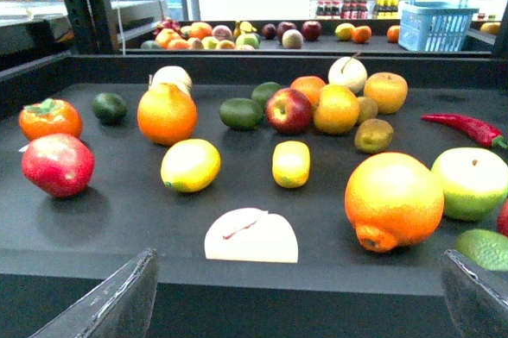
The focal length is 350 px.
Prompt: how far r the fingers from the yellow-green apple located at (473,176)
Response: 34.2 cm.

Prompt: distance left right from fingers to the lemon located at (192,164)?
Response: 10.6 cm left.

Prompt: Where is the bright orange located at (393,194) left-right relative to the gripper fingers, and how far?
Response: 10.6 cm right.

